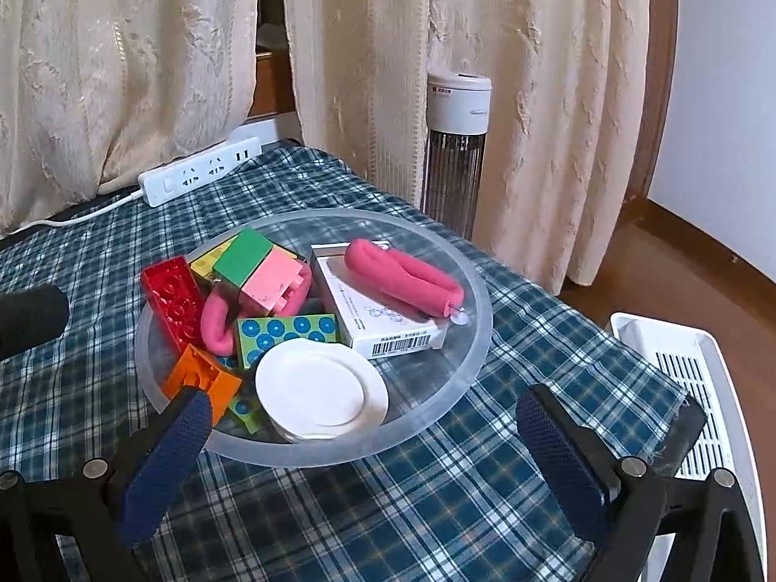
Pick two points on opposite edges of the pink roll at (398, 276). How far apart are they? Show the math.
Actual size ≈ 7.8 cm
Opposite edges: (345, 252), (462, 306)
Apparent size = √((462 - 345)² + (306 - 252)²) = 129 px
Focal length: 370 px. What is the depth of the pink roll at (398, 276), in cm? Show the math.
Depth = focal length × actual size / apparent size = 370 × 7.8 / 129 = 22.4 cm
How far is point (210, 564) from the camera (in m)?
0.125
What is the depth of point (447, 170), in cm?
63.5
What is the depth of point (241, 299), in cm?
19.7
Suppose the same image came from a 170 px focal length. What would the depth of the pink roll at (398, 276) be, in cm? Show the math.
Depth = focal length × actual size / apparent size = 170 × 7.8 / 129 = 10.3 cm
